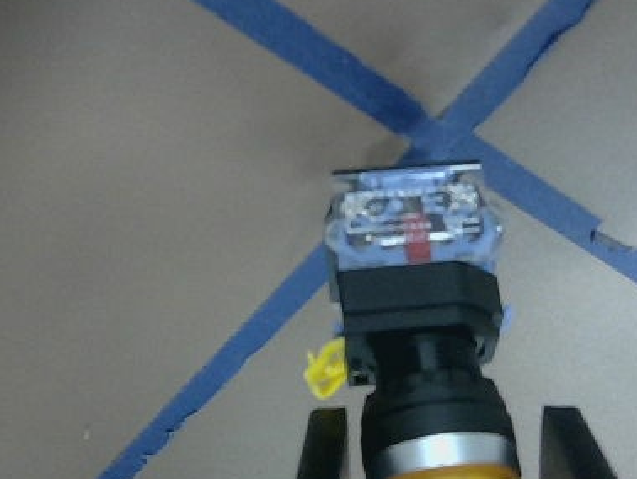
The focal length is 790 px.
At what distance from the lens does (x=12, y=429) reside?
0.251 meters

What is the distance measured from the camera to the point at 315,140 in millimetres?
187

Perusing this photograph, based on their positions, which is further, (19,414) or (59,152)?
(19,414)

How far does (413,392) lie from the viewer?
0.466 ft

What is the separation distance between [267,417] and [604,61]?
0.150 m

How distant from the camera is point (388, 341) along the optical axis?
0.502 ft

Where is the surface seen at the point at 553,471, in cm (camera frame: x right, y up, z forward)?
(4.2, -4.2, 13.9)

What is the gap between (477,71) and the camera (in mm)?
177

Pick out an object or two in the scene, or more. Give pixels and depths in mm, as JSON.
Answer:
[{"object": "blue tape crossing", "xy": [437, 132], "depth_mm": 187}, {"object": "button", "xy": [418, 360], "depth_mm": 148}]

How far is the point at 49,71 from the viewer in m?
0.173

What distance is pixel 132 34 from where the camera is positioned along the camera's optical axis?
168 mm

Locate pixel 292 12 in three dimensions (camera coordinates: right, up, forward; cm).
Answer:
(-0.5, 4.7, 16.7)

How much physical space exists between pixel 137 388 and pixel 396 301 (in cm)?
11.9

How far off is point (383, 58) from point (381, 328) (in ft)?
0.203

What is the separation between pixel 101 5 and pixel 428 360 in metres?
0.096

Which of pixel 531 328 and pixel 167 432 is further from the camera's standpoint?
pixel 167 432

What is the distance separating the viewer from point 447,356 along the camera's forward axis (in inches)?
5.84

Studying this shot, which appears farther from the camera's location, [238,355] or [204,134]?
[238,355]
